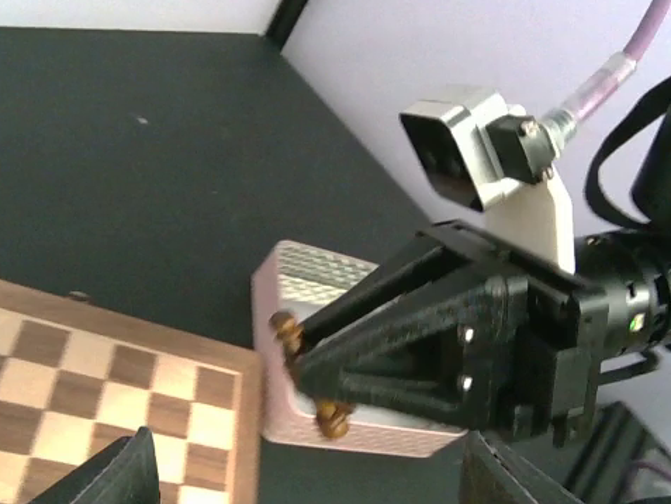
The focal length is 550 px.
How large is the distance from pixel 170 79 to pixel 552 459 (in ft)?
1.968

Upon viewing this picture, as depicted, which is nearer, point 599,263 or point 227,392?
point 599,263

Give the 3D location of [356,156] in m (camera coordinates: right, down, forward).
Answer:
(0.028, -0.128, 0.759)

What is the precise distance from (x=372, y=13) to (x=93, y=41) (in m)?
0.379

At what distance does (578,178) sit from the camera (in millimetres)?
674

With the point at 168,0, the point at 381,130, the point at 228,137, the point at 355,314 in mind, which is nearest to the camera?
the point at 355,314

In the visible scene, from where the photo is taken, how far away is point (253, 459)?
0.376m

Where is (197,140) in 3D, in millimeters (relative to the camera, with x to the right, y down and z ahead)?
(-152, -123, 605)

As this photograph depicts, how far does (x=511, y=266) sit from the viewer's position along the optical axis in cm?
21.4

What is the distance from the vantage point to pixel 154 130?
1.895 ft

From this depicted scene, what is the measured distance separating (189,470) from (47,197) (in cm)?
26.0

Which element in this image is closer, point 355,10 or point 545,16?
point 545,16

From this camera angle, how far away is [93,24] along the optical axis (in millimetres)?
657

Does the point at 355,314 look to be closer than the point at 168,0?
Yes

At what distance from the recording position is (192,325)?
0.448 m

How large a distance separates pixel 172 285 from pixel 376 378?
0.948 ft

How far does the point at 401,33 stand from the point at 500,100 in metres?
0.620

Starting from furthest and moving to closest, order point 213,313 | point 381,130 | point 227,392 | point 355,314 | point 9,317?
point 381,130
point 213,313
point 227,392
point 9,317
point 355,314

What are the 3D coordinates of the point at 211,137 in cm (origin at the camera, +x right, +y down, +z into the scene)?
(-14.0, -12.9, 62.1)

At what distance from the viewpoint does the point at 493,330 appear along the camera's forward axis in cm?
20.8

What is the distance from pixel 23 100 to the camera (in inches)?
19.97

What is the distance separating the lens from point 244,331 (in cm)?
47.3

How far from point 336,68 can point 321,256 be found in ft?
1.407
